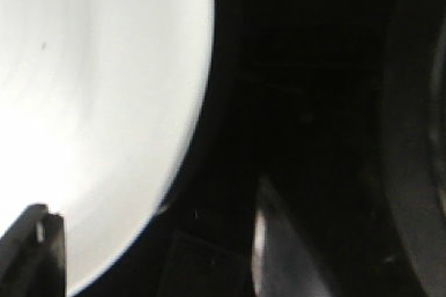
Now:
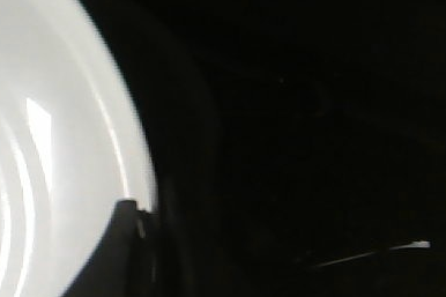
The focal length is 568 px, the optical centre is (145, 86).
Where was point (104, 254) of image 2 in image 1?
on the gripper
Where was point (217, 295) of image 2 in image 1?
on the gripper
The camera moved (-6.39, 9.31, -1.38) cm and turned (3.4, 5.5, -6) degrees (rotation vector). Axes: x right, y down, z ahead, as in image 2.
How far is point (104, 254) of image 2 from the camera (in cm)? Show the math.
Match in image 1: it moves with the camera, so can't triangulate
Depth by eye ≈ 9.4 cm
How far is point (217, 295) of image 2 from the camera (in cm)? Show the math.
Match in image 1: it moves with the camera, so can't triangulate
Depth by eye ≈ 7.2 cm
